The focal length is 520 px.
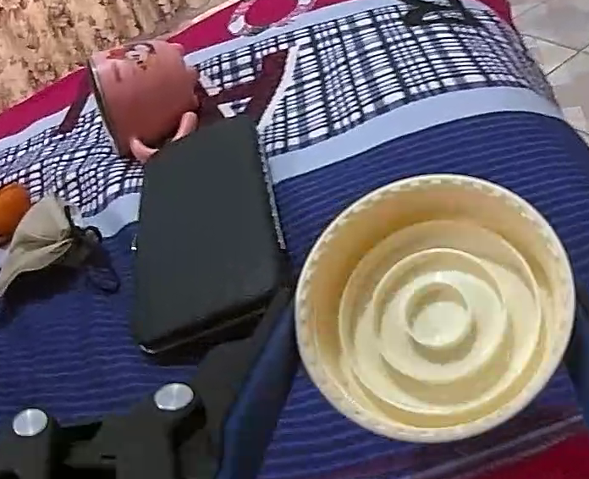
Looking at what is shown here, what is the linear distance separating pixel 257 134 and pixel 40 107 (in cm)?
32.5

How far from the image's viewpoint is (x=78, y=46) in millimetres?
2221

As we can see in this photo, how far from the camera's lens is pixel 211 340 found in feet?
0.756

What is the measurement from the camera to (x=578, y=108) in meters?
0.999

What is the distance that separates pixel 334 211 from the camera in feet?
0.828

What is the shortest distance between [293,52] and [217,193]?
0.169 meters

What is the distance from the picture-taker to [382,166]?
0.262 metres

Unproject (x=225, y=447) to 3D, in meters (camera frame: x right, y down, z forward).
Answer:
(-0.012, 0.032, 0.076)

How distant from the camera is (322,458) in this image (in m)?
0.173

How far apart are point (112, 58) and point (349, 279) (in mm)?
295

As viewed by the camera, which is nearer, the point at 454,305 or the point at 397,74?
the point at 454,305

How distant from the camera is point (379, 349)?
111 mm

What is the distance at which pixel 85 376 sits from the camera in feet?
0.802

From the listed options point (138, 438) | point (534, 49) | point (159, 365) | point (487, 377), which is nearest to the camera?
point (138, 438)

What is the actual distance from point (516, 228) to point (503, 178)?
0.446ft

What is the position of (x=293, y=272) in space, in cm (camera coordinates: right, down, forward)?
(-0.1, 1.5, 23.9)

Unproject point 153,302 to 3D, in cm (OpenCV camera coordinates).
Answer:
(-6.8, 3.1, 24.4)

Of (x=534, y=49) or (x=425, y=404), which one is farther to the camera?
(x=534, y=49)

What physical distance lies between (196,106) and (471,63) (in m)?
0.206

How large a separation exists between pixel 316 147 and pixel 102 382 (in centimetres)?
17.6

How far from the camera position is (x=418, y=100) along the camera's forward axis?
28.6 cm

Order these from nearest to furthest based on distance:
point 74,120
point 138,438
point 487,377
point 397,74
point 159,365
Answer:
point 138,438 → point 487,377 → point 159,365 → point 397,74 → point 74,120

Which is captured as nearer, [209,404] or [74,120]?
[209,404]
